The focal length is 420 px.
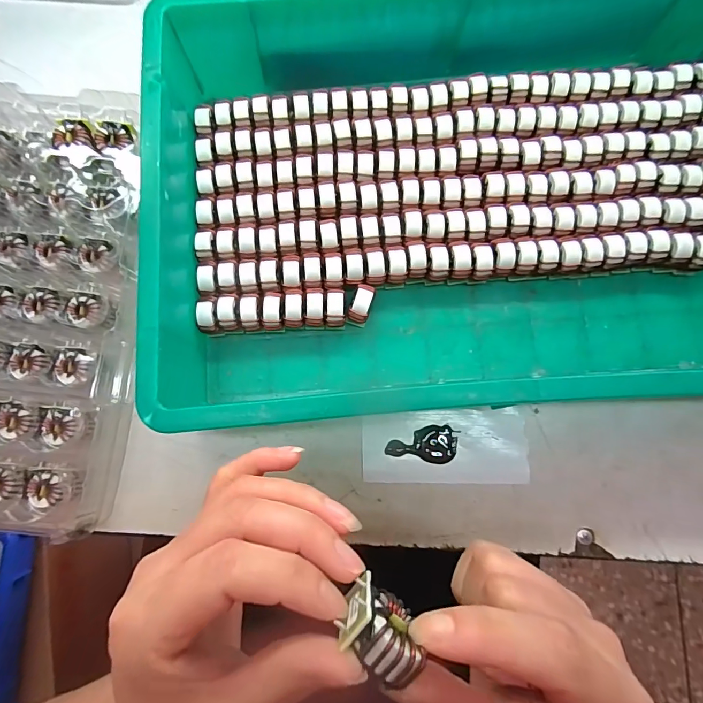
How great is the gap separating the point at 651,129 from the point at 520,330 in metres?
0.178

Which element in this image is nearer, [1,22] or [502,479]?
[502,479]

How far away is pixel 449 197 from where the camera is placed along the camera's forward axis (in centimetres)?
30.7

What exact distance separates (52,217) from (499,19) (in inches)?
14.26

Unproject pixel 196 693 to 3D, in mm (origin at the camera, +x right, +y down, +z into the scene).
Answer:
(-49, 108, 130)

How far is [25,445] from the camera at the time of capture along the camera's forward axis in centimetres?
26.3

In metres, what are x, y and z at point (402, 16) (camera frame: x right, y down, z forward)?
(0.035, -0.243, 0.303)

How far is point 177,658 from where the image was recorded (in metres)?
0.128

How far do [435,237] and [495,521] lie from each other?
0.661 feet

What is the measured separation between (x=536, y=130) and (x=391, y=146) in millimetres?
109

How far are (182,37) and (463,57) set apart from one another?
0.706 ft

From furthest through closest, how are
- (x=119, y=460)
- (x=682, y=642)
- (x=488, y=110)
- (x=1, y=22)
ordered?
(x=682, y=642) → (x=1, y=22) → (x=488, y=110) → (x=119, y=460)

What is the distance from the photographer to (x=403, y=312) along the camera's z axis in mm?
317

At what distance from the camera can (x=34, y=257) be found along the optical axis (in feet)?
0.933

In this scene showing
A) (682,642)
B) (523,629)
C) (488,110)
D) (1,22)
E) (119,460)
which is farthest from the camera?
(682,642)

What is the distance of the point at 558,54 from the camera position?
1.159 feet

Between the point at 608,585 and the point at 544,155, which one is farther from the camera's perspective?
the point at 608,585

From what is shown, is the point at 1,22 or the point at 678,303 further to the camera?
the point at 1,22

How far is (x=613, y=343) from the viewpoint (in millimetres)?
319

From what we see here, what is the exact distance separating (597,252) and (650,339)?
3.05 inches

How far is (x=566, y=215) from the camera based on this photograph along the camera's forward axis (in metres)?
0.307

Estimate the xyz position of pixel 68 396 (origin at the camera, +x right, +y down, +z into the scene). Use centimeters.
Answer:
(-19.2, 3.0, 26.8)

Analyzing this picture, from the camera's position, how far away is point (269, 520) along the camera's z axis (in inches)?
5.53
